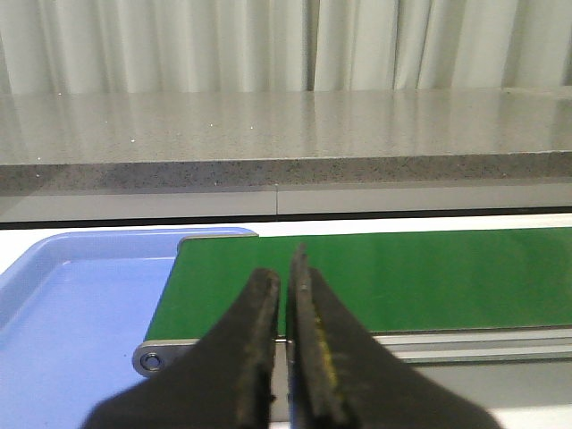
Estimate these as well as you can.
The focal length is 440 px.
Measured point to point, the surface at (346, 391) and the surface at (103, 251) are 0.52 m apart.
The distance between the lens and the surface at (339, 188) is 0.62 m.
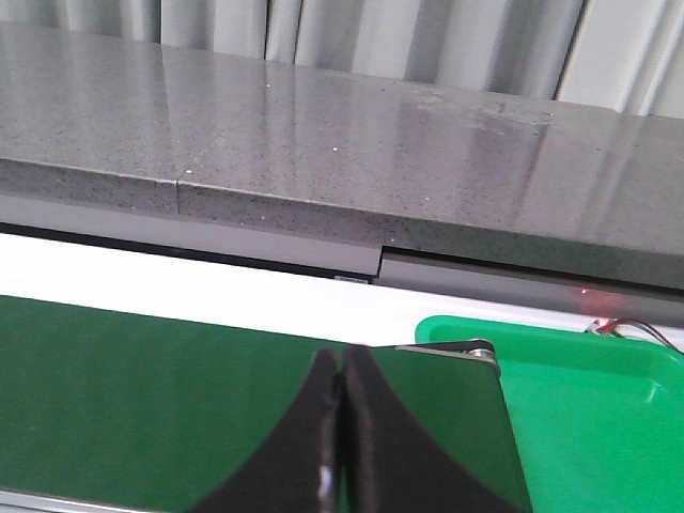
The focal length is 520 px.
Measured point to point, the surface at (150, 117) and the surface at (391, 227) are 0.37 m apart.
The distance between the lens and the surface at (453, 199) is 0.59 m.
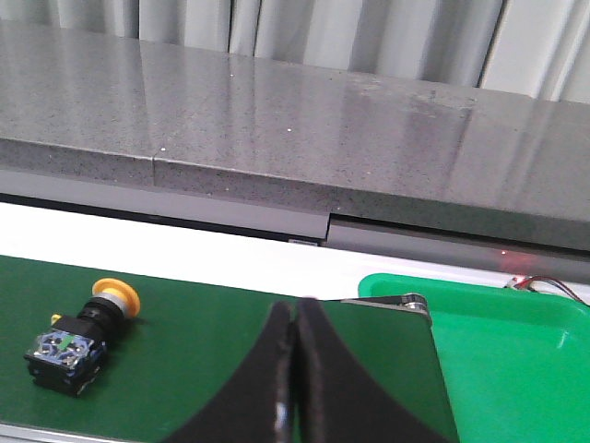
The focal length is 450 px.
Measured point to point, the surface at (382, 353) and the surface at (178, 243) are 0.30 m apart.
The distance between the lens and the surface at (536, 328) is 0.50 m.
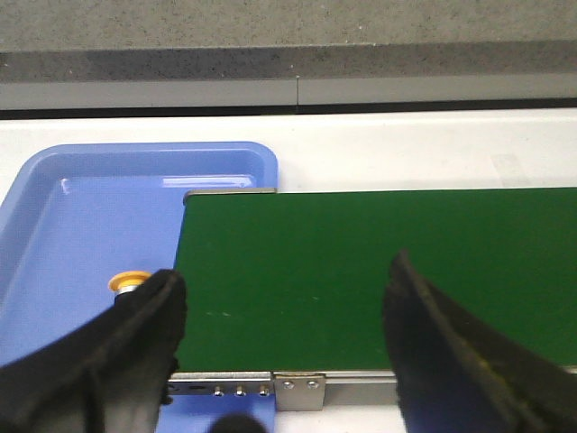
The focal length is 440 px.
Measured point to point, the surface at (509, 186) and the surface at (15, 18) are 0.59 m apart.
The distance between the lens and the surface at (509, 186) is 0.47 m.
